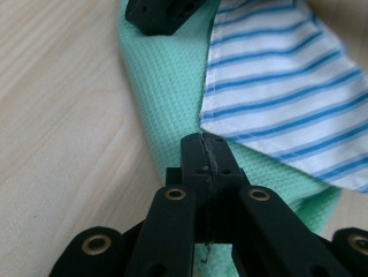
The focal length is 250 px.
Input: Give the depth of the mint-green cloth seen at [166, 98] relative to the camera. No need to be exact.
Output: The mint-green cloth seen at [166, 98] sits about 11 centimeters away.
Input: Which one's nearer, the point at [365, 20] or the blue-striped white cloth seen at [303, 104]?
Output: The blue-striped white cloth seen at [303, 104].
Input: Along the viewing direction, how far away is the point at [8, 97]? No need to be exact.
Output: About 13 centimeters.
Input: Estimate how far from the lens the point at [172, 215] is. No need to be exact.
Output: Its depth is about 6 centimeters.
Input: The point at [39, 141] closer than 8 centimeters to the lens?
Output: no
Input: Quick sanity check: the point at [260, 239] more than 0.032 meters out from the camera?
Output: yes
